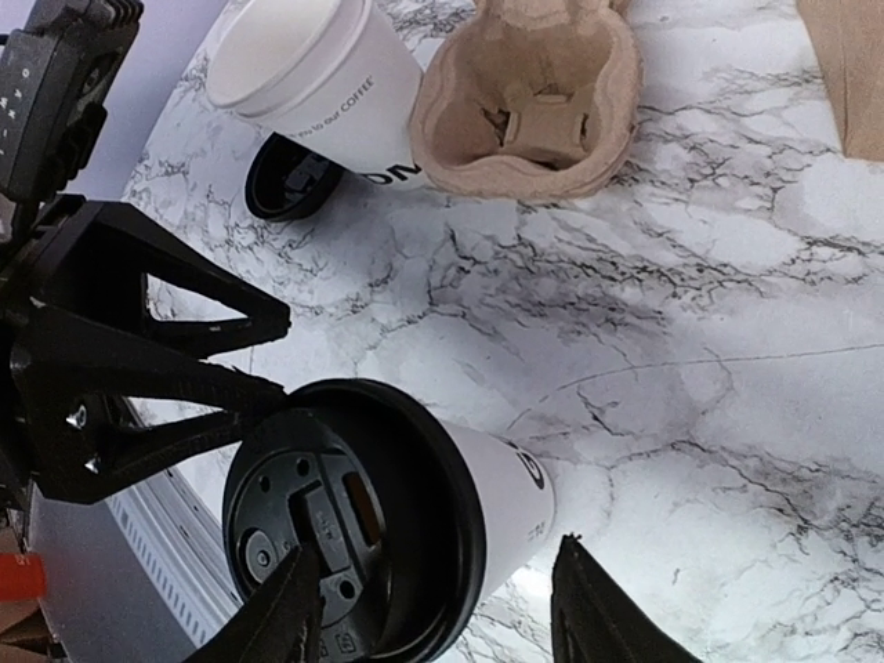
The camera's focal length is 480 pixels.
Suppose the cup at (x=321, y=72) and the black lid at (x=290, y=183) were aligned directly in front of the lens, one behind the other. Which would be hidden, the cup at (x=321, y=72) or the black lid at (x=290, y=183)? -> the black lid
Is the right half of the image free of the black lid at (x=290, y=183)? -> yes
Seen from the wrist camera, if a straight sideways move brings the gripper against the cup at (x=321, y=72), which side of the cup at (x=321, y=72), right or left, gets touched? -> right
